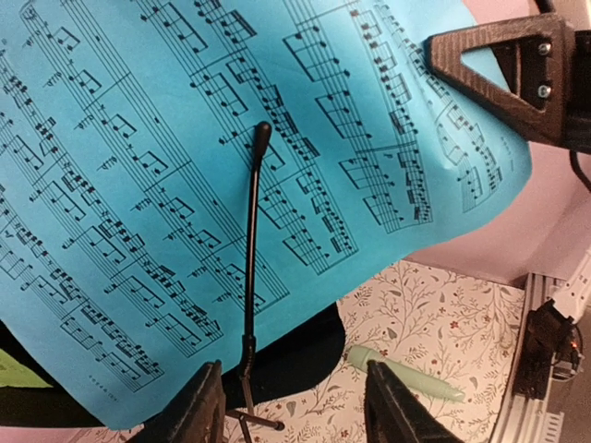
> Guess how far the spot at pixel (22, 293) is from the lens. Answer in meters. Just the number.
0.113
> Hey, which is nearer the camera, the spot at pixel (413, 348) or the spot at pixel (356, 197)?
spot at pixel (356, 197)
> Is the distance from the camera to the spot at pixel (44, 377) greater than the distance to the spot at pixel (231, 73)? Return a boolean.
True
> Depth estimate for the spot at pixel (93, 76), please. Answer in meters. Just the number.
0.090
